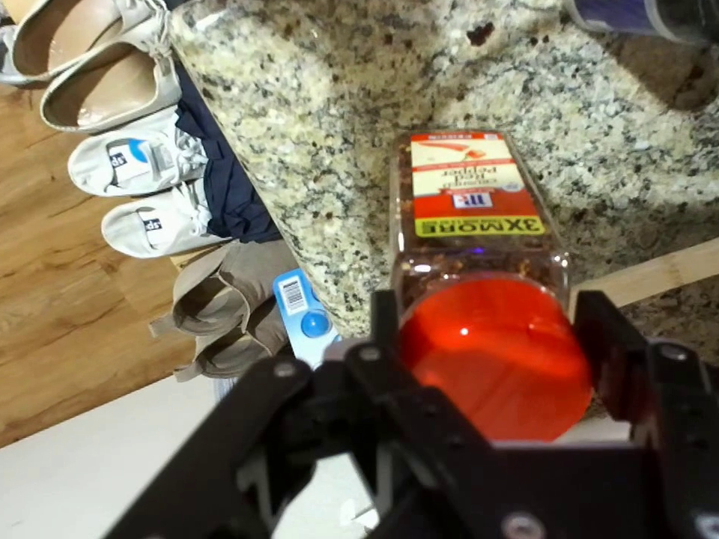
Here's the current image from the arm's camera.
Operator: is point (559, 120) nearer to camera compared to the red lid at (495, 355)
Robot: no
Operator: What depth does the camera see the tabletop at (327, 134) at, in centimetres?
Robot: About 30.5 cm.
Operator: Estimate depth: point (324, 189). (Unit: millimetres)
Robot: 318 mm.
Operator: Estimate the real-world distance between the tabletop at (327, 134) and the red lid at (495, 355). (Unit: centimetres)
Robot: It comes to 19.3 cm.
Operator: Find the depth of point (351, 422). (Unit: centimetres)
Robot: About 11.8 cm from the camera.
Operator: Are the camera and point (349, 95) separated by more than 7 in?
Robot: yes
